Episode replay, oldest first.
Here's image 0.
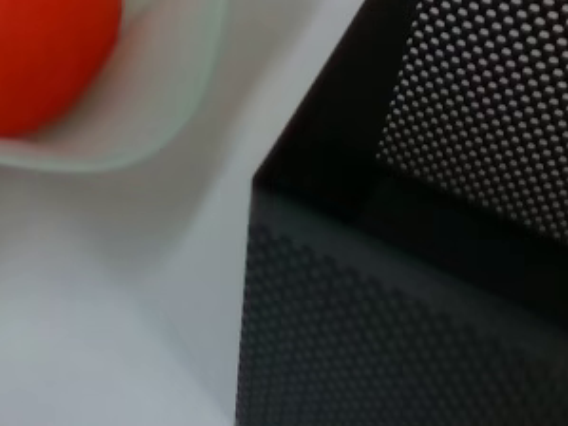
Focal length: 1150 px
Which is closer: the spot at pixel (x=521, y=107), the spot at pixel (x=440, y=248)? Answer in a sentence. The spot at pixel (x=521, y=107) is closer.
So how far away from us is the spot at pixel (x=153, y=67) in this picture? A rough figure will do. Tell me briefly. Estimated at 24 cm.
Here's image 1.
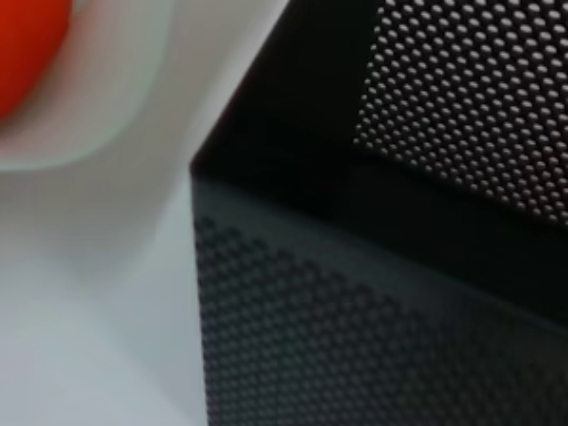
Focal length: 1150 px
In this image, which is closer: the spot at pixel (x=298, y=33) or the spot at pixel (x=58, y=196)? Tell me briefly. The spot at pixel (x=298, y=33), by the look of it.
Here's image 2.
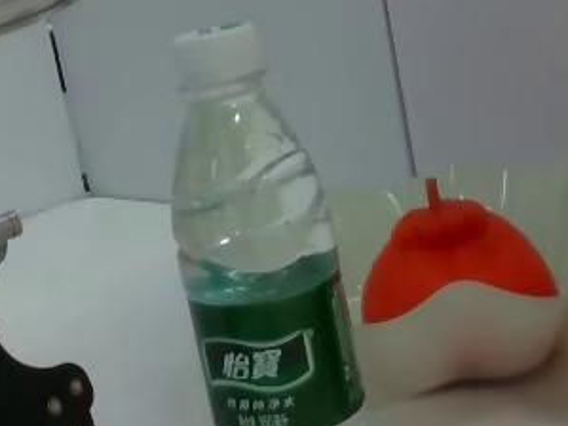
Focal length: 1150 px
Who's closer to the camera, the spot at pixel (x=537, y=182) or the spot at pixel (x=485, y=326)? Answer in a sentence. The spot at pixel (x=485, y=326) is in front.
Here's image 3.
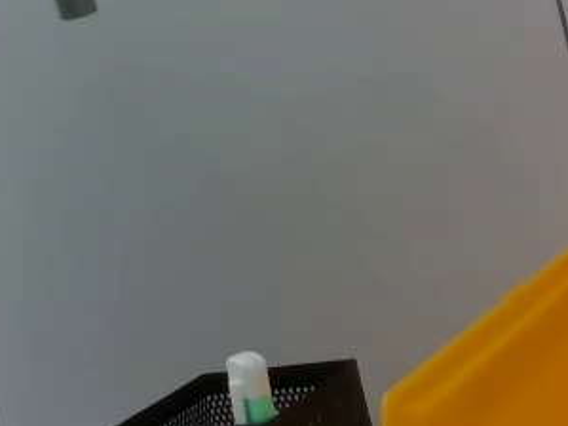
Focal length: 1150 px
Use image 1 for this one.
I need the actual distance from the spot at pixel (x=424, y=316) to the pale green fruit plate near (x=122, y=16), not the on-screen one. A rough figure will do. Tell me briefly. roughly 11 cm
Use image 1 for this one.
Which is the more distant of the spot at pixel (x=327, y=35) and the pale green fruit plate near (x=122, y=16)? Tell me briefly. the pale green fruit plate near (x=122, y=16)
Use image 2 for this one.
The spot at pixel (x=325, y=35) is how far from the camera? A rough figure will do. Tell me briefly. Approximately 76 cm.
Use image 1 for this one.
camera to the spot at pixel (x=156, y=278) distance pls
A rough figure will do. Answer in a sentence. I'd estimate 24 cm.
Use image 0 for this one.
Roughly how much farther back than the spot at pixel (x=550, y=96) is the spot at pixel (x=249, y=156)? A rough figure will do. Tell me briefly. Something like 6 cm.
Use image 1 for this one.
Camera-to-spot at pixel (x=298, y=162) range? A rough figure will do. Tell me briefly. Maybe 19 cm.
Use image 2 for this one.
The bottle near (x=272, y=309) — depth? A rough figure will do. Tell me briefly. Close to 41 cm.
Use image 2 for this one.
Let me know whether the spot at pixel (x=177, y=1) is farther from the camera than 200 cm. No.
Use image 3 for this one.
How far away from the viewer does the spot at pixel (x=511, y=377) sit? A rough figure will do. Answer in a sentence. The camera is 39 cm from the spot at pixel (x=511, y=377).
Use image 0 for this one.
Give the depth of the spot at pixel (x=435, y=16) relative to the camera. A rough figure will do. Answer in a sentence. I'd estimate 21 cm.
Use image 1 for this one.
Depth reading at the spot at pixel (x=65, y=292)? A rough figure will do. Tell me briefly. About 24 cm from the camera.
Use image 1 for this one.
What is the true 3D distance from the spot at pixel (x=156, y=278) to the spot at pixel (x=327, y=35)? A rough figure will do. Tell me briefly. Just about 9 cm.
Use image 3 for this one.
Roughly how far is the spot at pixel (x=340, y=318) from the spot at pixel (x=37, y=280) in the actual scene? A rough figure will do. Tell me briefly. Roughly 20 cm.
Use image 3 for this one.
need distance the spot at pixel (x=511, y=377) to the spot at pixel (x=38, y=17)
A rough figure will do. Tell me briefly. 37 cm or so.
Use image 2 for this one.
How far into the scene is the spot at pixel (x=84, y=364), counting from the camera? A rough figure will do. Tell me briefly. Roughly 62 cm from the viewpoint.
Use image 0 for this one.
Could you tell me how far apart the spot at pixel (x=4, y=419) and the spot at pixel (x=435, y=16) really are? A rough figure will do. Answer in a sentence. They're about 12 cm apart.
